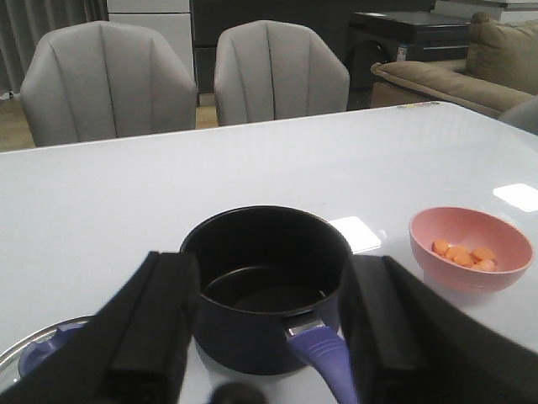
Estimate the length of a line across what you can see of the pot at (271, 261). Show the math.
True span ≈ 17.4 cm
Edges: (263, 206), (271, 374)
Apparent span = √((271 − 263)² + (374 − 206)²) = 168 px
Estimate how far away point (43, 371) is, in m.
0.069
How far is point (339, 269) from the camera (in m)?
0.424
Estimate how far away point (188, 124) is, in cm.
128.8
